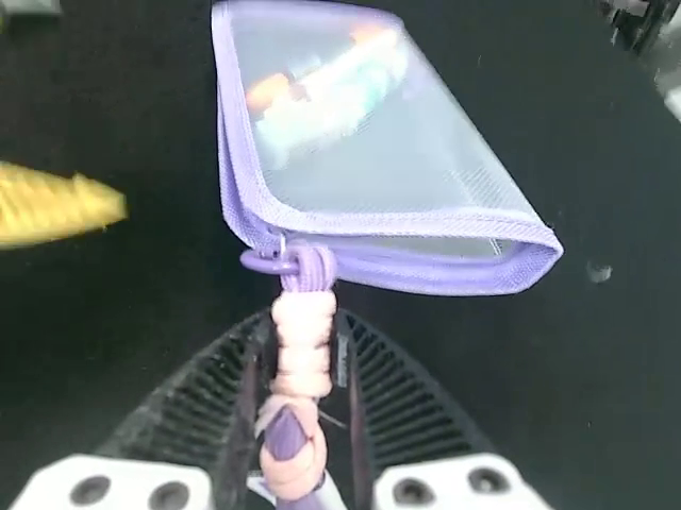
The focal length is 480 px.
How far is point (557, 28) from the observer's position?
37.5 centimetres

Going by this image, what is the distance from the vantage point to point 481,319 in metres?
0.330

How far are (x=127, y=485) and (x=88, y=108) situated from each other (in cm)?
25.3

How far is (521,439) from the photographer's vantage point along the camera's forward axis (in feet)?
1.076

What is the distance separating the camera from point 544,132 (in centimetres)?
36.1

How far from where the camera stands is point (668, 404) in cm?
36.7

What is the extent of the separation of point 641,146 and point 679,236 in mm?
79

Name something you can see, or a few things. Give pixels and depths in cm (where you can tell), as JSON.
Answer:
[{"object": "pouch", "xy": [362, 149]}, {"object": "stationery", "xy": [320, 80], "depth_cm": 28.8}]

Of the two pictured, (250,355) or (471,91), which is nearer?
(250,355)

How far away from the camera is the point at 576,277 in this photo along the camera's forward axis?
0.357 metres

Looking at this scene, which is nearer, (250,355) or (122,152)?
(250,355)

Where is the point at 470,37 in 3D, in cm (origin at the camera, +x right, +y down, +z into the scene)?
(9.9, -15.3, 35.1)

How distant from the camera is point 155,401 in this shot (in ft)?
0.305

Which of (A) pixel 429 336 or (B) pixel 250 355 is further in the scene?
(A) pixel 429 336

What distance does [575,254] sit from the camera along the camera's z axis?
35.9cm

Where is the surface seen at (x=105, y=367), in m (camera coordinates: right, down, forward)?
(-0.123, 0.064, 0.261)

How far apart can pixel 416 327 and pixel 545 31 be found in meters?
0.250

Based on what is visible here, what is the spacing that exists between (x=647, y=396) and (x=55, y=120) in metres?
0.438
